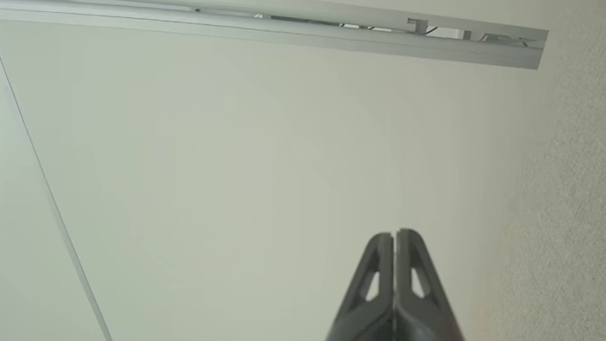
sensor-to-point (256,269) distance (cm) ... 81.8
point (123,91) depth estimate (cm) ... 70.0
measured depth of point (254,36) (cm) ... 62.5
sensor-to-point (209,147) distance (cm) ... 71.5
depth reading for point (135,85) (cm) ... 69.1
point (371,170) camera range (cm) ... 69.1
